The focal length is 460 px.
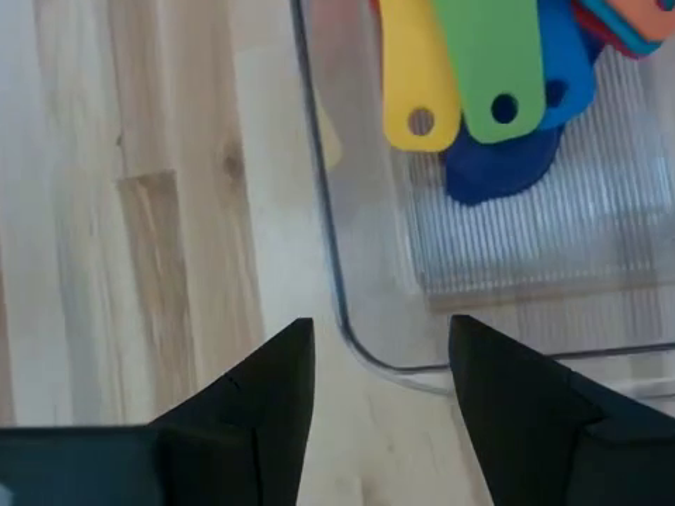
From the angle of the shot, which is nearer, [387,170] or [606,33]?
[606,33]

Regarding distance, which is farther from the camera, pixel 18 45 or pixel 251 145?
pixel 18 45

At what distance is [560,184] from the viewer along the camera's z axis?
0.216 m

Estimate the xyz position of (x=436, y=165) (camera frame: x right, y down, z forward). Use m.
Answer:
(0.050, -0.044, 0.230)

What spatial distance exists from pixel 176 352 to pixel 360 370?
4.24 inches

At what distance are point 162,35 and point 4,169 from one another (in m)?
0.136

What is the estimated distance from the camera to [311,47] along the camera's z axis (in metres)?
0.247

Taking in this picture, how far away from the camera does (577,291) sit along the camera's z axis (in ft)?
0.701

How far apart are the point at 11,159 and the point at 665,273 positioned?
0.376 m

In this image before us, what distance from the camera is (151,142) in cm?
26.9

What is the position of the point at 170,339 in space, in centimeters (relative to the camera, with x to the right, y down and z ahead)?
(-9.6, 5.0, 26.2)

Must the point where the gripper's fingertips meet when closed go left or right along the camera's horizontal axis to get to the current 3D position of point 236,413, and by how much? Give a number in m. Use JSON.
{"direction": "left", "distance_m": 0.024}

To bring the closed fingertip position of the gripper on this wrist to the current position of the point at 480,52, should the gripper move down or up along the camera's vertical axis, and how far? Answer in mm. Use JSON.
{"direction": "up", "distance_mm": 90}

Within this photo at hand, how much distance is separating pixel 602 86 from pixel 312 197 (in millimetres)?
150

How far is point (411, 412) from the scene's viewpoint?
23.0 cm

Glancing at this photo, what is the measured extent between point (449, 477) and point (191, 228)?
19.1 centimetres

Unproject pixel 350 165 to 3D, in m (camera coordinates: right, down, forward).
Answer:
(0.007, -0.046, 0.241)

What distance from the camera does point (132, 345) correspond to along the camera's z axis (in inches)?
10.53

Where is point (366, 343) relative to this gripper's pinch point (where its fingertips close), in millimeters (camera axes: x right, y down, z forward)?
(4, 27, 127)

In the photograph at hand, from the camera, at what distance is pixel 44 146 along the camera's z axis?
11.27 inches

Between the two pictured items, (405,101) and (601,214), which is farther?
(601,214)

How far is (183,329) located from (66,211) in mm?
108

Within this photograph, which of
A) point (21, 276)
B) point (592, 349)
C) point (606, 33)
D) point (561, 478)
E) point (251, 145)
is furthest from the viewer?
point (21, 276)

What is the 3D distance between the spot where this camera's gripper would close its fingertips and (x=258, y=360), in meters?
0.038

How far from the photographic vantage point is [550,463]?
64 millimetres

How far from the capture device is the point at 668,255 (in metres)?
0.205

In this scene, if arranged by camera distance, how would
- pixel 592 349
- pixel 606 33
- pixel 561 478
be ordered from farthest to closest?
pixel 592 349
pixel 606 33
pixel 561 478
